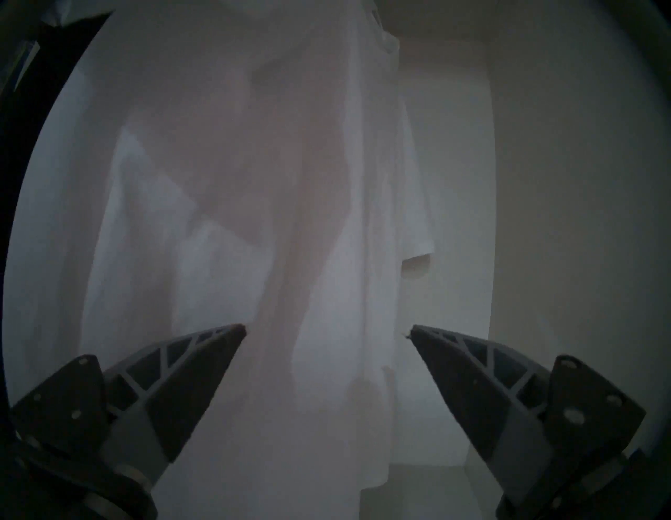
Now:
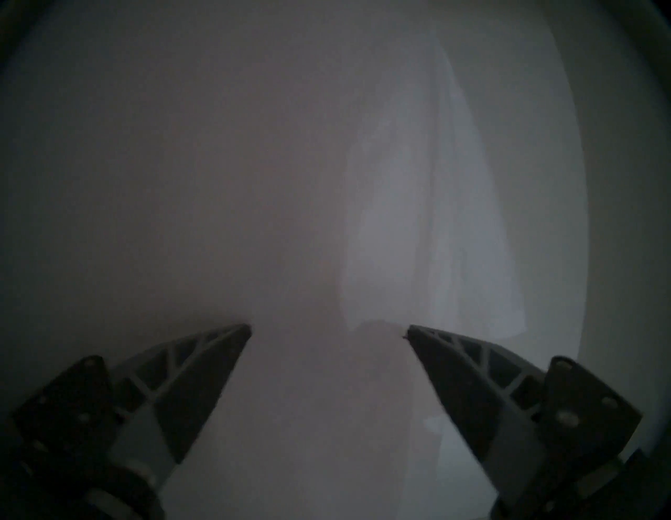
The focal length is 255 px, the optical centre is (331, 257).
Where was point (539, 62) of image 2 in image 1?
[469, 106]
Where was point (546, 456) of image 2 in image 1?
on the gripper
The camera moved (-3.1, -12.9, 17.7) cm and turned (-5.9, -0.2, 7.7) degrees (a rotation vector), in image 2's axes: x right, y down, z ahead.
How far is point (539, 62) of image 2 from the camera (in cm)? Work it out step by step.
Match in image 1: (469, 106)
Lens distortion: too large to triangulate
Depth by eye ≈ 24.1 cm
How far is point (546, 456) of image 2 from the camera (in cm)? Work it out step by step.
Match in image 1: it moves with the camera, so can't triangulate
Depth by eye ≈ 4.1 cm
